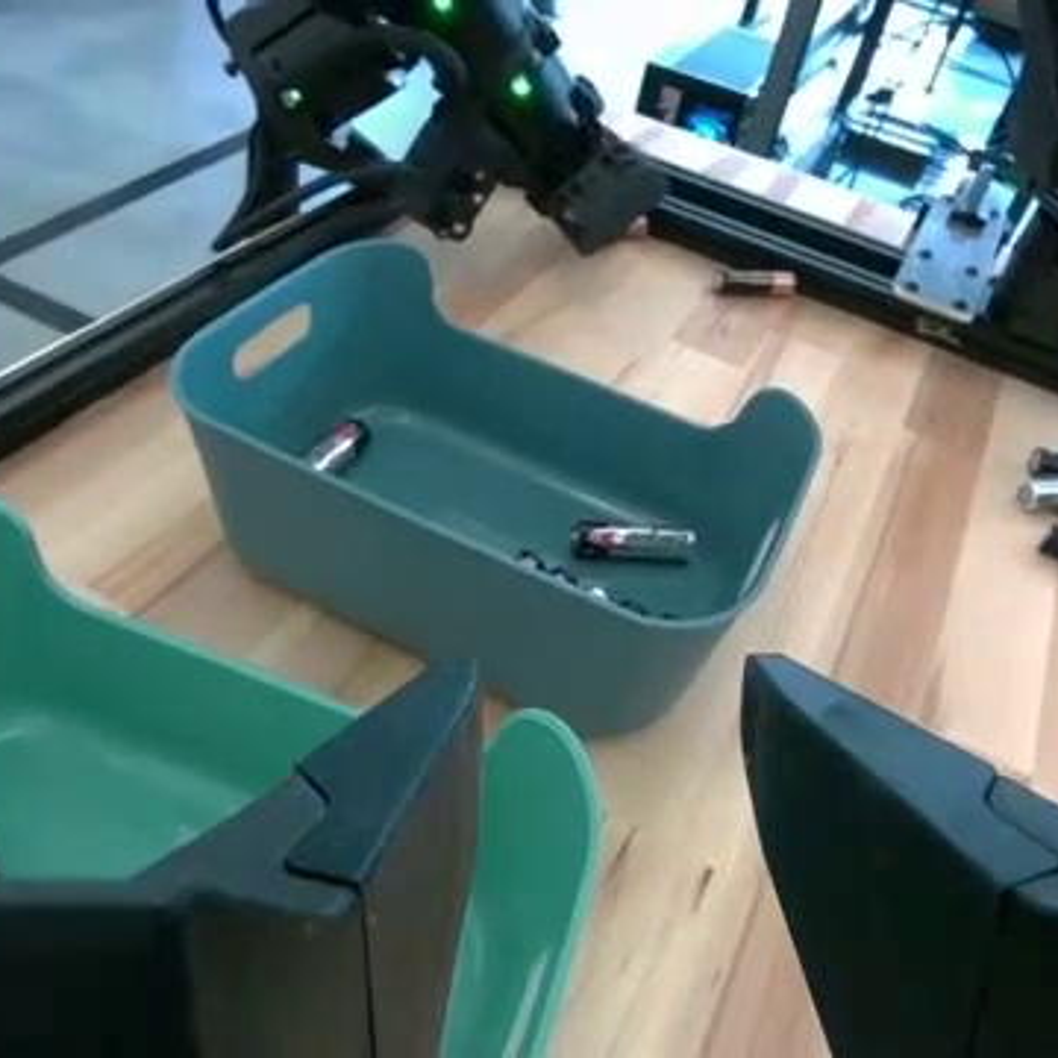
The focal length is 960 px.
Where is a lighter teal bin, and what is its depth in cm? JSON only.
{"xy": [512, 451], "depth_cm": 41.7}
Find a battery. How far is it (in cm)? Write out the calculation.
Position in the image: (603, 542)
Endpoints: (571, 539), (694, 545)
Span in the image = sqrt((694 - 571)^2 + (545 - 539)^2) = 123 px
Physical span: about 5.0 cm
Distance = focal length * physical span / span in the image = 960 * 5.0 / 123 = 39.0 cm
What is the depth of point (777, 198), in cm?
68.0
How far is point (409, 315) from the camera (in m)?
0.404
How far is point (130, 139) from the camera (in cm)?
241.2
